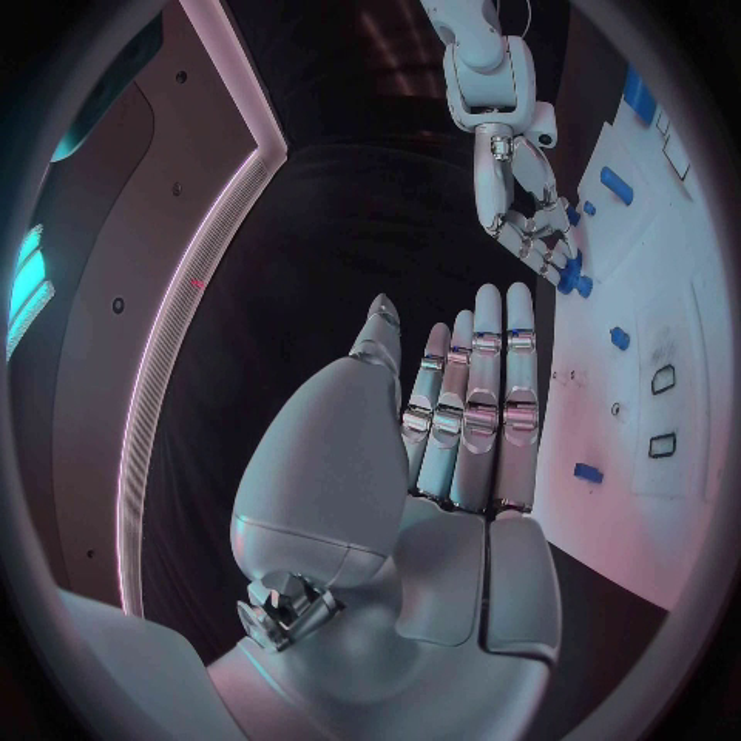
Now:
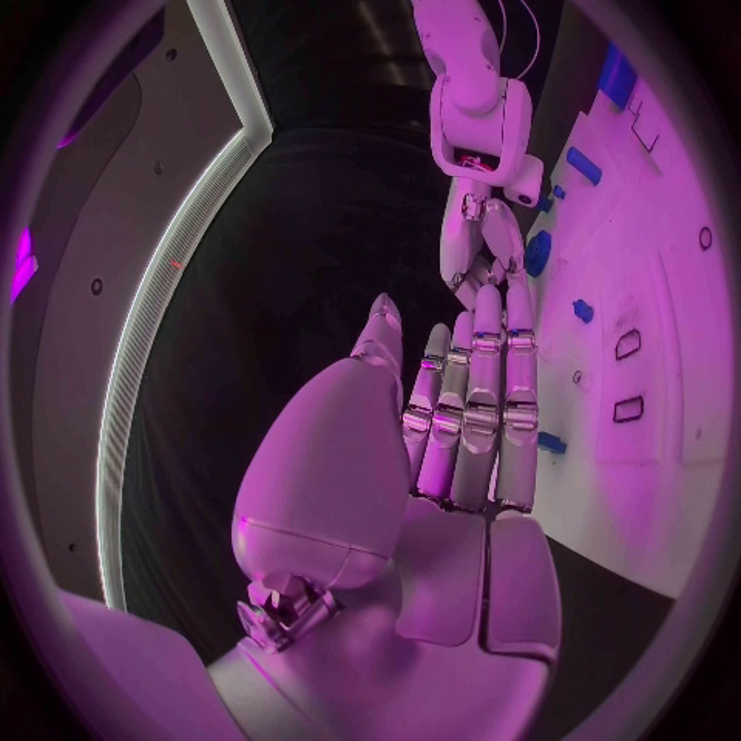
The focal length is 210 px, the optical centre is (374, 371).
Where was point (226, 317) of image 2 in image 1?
[248, 336]
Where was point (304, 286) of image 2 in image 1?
[327, 304]
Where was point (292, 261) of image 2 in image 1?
[313, 279]
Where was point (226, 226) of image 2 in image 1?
[245, 244]
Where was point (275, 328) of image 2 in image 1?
[298, 347]
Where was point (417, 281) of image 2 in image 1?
[441, 296]
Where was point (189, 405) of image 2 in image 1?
[211, 422]
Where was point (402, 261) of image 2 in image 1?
[425, 276]
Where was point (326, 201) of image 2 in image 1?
[345, 217]
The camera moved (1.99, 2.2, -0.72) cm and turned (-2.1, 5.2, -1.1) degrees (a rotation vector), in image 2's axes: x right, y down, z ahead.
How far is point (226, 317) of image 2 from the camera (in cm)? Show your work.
In image 1: (248, 336)
Lens distortion: too large to triangulate
Depth ≈ 71.5 cm
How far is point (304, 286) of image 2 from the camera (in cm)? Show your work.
In image 1: (327, 304)
Lens distortion: too large to triangulate
Depth ≈ 69.5 cm
